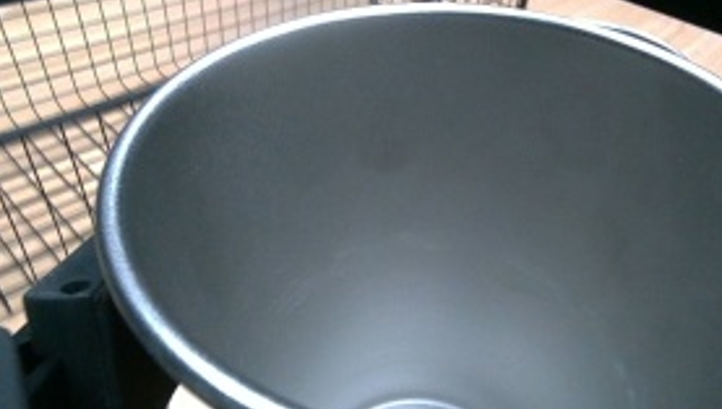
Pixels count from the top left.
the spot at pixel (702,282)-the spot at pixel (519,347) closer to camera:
the spot at pixel (702,282)
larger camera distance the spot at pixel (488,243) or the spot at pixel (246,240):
the spot at pixel (488,243)
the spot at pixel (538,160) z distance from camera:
9.7 cm
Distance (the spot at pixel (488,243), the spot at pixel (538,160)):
2.3 cm
